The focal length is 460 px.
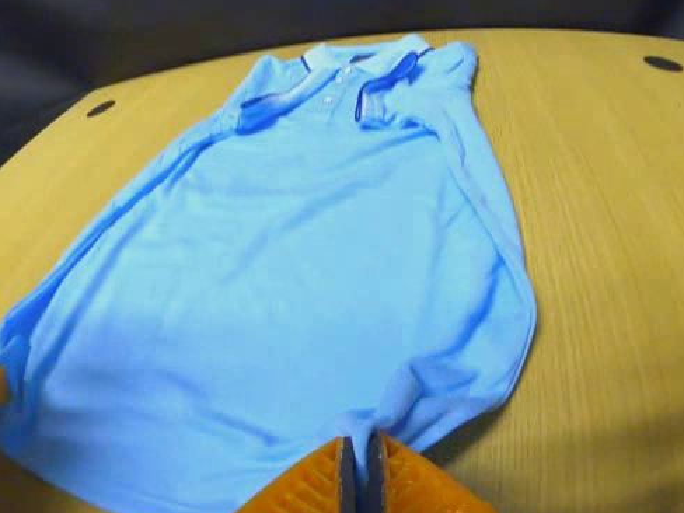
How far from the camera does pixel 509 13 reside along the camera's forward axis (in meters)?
0.547

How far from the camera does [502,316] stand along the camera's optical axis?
0.232m

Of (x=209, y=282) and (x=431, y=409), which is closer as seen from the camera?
(x=431, y=409)

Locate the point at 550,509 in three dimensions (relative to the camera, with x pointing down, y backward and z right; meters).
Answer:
(0.127, -0.153, 0.091)

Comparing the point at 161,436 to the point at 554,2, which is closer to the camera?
the point at 161,436

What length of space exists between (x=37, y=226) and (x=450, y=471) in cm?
47.8

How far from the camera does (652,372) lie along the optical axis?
0.608ft

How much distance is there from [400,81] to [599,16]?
410 millimetres

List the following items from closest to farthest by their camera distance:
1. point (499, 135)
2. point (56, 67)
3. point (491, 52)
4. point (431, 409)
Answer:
point (431, 409) → point (499, 135) → point (491, 52) → point (56, 67)

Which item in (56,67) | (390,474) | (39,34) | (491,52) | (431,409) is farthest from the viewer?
(56,67)

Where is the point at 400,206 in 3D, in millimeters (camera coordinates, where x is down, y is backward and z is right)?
(-40, -314, 41)

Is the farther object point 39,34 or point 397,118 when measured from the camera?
point 39,34

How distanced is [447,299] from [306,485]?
0.163 m

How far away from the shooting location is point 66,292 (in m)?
0.316

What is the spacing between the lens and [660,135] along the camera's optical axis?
1.048 feet

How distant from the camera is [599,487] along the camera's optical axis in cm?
15.3

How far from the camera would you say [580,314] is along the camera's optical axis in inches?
8.70

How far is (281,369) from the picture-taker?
0.788 feet

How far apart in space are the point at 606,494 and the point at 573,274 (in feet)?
0.477

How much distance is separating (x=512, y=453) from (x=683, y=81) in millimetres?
524

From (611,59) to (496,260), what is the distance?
42.7 centimetres

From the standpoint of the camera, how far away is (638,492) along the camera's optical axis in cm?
14.4

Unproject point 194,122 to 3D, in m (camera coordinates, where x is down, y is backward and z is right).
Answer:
(-0.183, -0.501, -0.180)
